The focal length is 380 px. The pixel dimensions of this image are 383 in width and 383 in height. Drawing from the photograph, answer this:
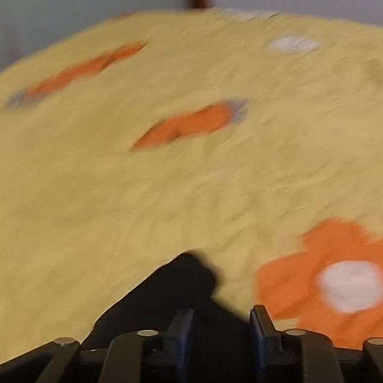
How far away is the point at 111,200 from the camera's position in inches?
9.81

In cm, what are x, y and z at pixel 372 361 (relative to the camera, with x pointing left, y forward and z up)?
(-4.1, 7.3, -3.8)

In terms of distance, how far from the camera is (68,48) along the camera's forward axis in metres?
0.619

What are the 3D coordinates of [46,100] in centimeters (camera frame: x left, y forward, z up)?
(17.2, 42.1, 10.9)

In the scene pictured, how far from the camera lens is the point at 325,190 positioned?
0.222 m

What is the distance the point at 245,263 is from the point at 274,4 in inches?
49.73

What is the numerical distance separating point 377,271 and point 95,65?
1.482 feet

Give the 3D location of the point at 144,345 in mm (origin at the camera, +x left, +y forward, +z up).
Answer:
(12, 88, -37)

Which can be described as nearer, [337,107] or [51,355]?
[51,355]

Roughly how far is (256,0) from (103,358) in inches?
54.74

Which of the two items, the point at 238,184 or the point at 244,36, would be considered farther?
the point at 244,36

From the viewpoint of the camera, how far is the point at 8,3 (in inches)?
30.37

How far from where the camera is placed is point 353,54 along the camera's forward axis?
40.0 centimetres

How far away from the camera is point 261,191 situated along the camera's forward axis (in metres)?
0.230

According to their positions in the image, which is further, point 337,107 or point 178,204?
point 337,107

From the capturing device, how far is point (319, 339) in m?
0.088

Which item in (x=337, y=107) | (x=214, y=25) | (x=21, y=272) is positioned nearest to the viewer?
(x=21, y=272)

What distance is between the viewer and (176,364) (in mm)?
87

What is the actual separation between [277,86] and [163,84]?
0.119 m

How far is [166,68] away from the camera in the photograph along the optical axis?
1.407ft

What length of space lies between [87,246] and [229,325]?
0.111m

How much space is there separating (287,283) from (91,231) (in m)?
0.121

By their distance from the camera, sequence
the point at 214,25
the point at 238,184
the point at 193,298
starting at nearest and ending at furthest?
the point at 193,298
the point at 238,184
the point at 214,25
